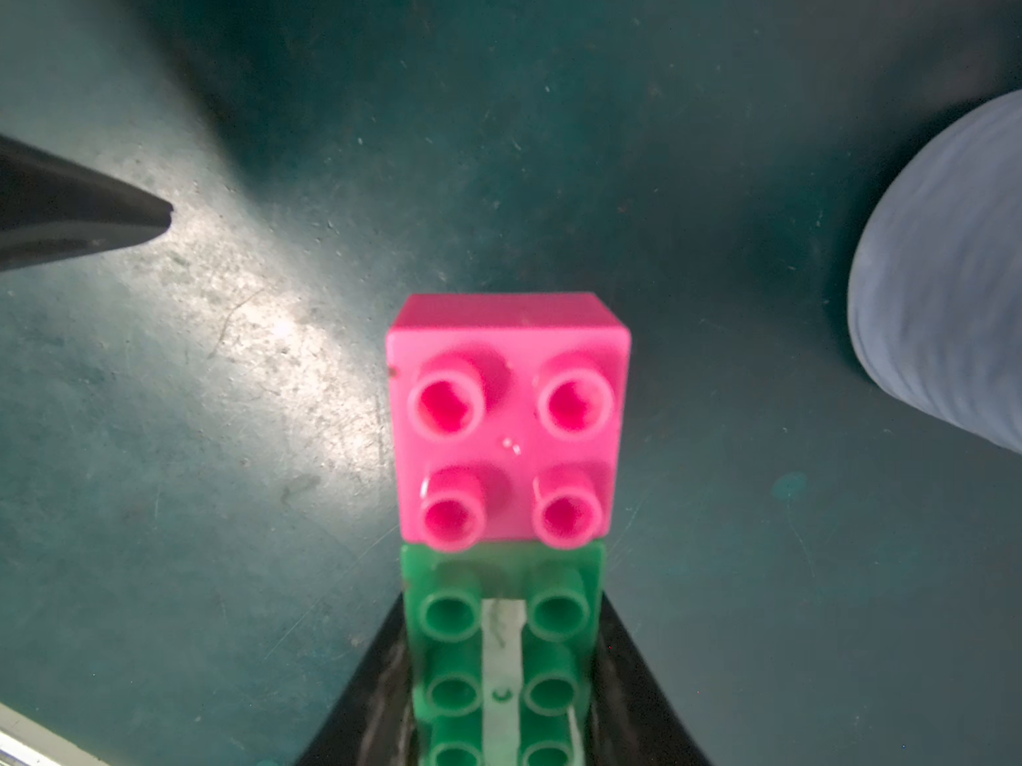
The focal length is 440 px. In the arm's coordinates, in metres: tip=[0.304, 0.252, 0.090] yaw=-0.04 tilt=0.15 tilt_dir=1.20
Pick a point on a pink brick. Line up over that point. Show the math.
Pink brick: at (507, 369)
Going straight down, the gripper lands at: (489, 617)
Error right in the picture: about 0.002 m
Error up in the picture: about 0.058 m
Picture right, in the arm's axes = (cos(yaw), sin(yaw)) = (cos(-0.04), sin(-0.04)) = (0.999, -0.040)
Picture up, in the arm's axes = (-sin(yaw), cos(yaw)) = (0.040, 0.999)
Move = error right * picture right + error up * picture up = 0.002 * (0.999, -0.040) + 0.058 * (0.040, 0.999) = (0.004, 0.058) m
New position = tip + move = (0.304, 0.252) + (0.004, 0.058) = (0.308, 0.310) m
Distance to move = sqrt(0.004^2 + 0.058^2) = 0.058 m
Lined up to begin with (within 0.02 m)? 0.058 >= 0.02, so no
